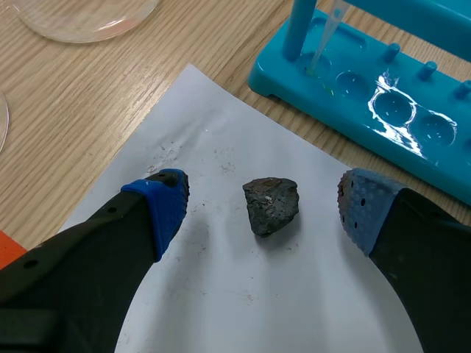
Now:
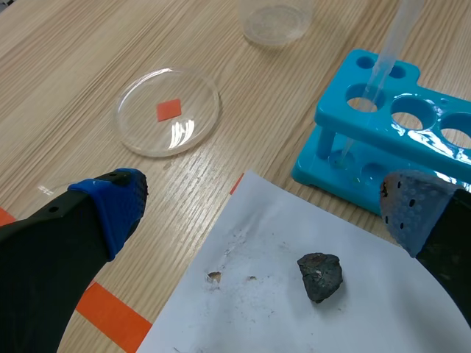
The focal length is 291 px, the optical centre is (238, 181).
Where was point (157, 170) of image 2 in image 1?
[69, 59]
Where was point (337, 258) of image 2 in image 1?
[294, 183]
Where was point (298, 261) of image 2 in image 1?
[244, 186]
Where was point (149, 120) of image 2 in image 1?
out of view
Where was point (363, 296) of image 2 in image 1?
[321, 234]
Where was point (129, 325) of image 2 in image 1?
[4, 258]
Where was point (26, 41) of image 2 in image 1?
out of view
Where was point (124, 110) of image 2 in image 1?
out of view
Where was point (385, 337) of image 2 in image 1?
[341, 284]
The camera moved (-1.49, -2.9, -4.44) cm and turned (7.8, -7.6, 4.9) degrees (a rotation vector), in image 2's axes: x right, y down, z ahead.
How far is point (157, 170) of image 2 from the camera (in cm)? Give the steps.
Match in image 1: (69, 59)
Lens distortion: small
Without the rotation = (69, 59) rotated by (-7.8, 7.6, -4.9) degrees = (116, 121)
Shift in y = 121 - 170 = -49 px
Pixels from centre = 121 - 181 = -60 px
Depth = (focal length * move down - pixels from centre * move ahead) / shift = (291 * (-2.9) - (-60) * (-4.44)) / (-49) = (-843.9 - 266.4) / (-49) = -1110.3 / (-49) = 22.7 cm
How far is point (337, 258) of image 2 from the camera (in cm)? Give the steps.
Match in image 1: (294, 183)
Lens distortion: small
Without the rotation = (294, 183) rotated by (-7.8, 7.6, -4.9) degrees = (338, 217)
Shift in y = 217 - 258 = -41 px
Pixels from centre = 217 - 181 = 36 px
Depth = (focal length * move down - pixels from centre * move ahead) / shift = (291 * (-2.9) - 36 * (-4.44)) / (-41) = (-843.9 - (-159.84)) / (-41) = -684.06 / (-41) = 16.7 cm
